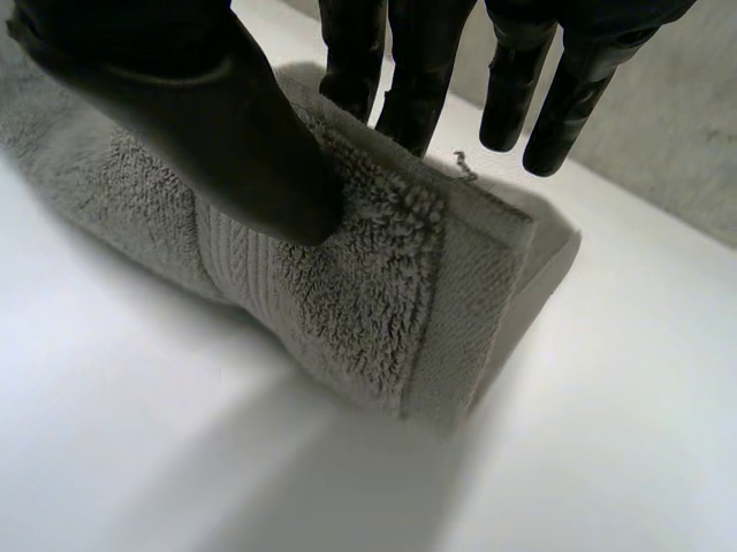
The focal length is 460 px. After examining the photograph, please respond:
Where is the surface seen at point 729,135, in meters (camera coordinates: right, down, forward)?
(0.448, -0.169, 0.551)

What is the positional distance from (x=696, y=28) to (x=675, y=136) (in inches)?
4.87

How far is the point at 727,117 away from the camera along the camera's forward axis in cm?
54.7

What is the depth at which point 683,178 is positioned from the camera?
59.4 centimetres

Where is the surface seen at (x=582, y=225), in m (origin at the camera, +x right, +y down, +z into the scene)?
(0.227, -0.048, 0.472)

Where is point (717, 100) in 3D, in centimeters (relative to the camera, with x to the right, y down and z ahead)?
(43.0, -20.9, 54.6)

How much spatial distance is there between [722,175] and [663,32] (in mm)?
193

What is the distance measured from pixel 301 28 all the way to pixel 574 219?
0.527 m

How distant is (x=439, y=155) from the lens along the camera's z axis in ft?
1.643

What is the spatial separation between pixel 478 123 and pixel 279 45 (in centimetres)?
29.5

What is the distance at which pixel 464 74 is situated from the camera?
2.309 ft

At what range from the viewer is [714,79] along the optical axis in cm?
54.1

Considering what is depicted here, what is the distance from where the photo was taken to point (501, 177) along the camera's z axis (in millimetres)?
515

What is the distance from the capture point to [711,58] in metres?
0.536

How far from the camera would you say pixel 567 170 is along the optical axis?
24.02 inches

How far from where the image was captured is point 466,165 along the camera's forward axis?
1.655ft
